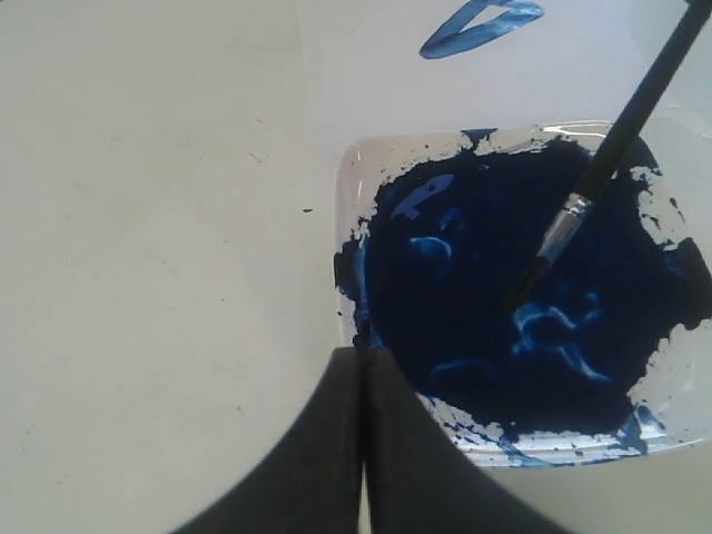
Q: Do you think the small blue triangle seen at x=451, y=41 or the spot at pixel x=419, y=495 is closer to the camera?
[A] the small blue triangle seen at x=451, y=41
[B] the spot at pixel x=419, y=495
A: [B]
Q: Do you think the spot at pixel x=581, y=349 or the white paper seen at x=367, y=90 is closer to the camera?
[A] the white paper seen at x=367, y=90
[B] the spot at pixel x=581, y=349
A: [B]
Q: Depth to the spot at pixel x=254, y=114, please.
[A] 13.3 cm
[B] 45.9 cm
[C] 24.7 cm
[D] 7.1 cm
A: [B]
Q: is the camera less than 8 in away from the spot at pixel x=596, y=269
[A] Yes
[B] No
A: [B]
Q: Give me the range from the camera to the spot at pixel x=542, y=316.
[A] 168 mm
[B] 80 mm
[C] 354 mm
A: [C]
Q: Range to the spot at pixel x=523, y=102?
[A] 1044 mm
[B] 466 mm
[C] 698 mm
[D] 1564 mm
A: [B]
